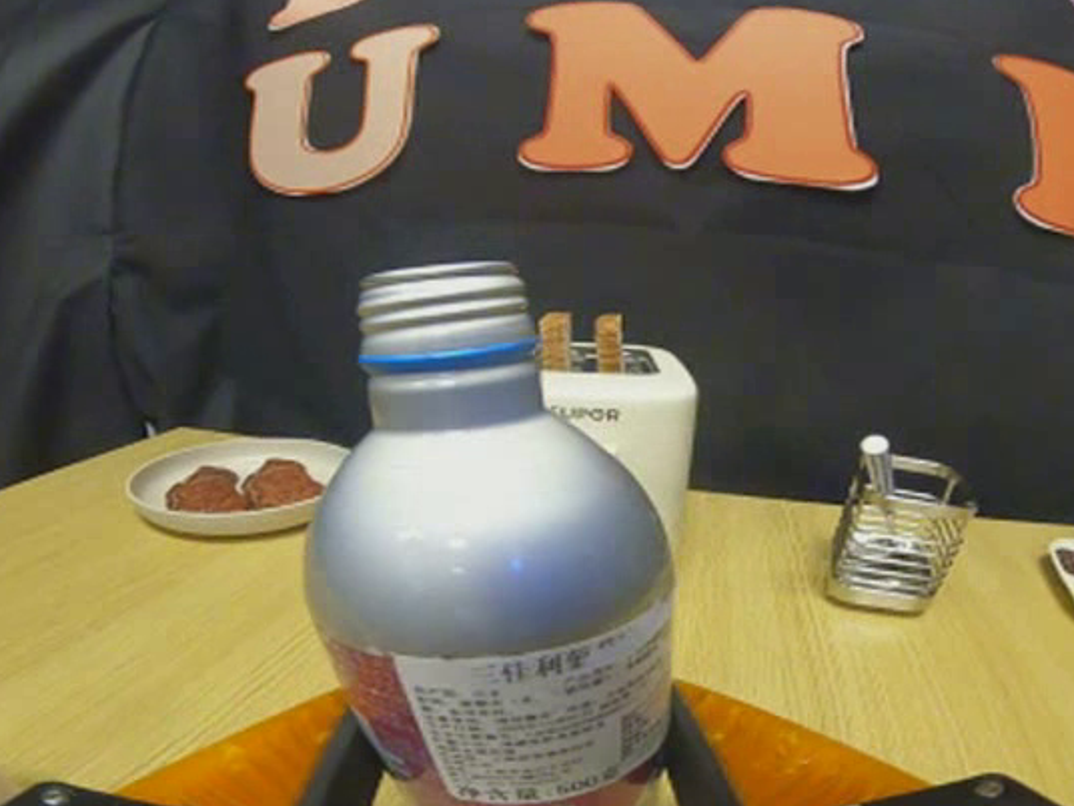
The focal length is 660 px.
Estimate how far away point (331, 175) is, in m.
0.72
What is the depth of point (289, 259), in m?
0.79
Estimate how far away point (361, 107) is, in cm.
67.7
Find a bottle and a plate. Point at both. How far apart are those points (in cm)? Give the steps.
Bottle: at (491, 560), depth ~ 9.0 cm
Plate: at (233, 456), depth ~ 62.0 cm
Gap in the image plane ~ 27.4 cm
Depth gap = 62.0 - 9.0 = 53.0 cm
Straight-line distance = sqrt(gap in the image plane**2 + depth gap**2) = sqrt(27.4**2 + 53.0**2) = 59.7 cm
